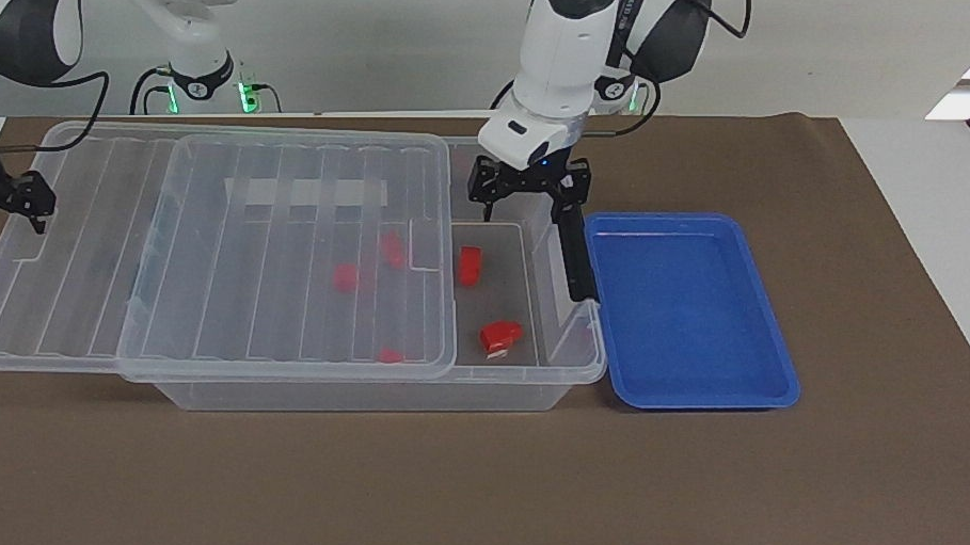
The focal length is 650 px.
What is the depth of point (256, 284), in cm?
81.8
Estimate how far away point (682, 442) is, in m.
0.891
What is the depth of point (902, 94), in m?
2.113
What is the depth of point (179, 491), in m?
0.843
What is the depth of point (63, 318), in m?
0.779
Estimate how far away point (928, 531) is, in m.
0.835
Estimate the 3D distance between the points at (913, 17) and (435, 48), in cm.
136.1
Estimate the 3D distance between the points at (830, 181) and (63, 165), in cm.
126.9
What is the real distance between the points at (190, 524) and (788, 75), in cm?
207.2
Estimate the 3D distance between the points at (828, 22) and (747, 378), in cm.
141.9
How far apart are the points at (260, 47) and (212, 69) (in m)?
0.639
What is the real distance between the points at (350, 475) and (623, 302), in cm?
48.7
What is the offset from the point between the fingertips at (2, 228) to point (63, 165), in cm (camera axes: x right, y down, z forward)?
4.9, -8.9, 5.9
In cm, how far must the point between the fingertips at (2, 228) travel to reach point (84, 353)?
23.9
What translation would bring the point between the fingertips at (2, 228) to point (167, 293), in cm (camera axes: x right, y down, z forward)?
23.2, 8.2, -4.6
